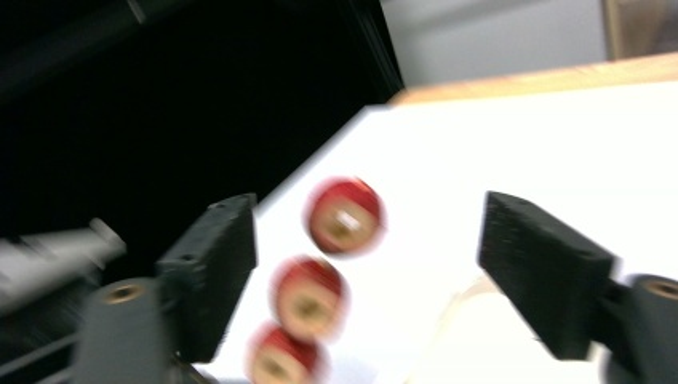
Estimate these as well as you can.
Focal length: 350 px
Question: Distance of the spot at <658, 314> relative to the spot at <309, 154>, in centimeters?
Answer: 144.0 cm

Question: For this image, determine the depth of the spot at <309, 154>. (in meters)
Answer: 1.474 m

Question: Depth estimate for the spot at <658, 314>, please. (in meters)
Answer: 0.055 m

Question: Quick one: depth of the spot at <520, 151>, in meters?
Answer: 0.322 m

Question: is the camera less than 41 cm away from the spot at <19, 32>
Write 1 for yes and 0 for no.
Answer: 0

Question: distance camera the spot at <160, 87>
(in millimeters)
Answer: 1111 mm

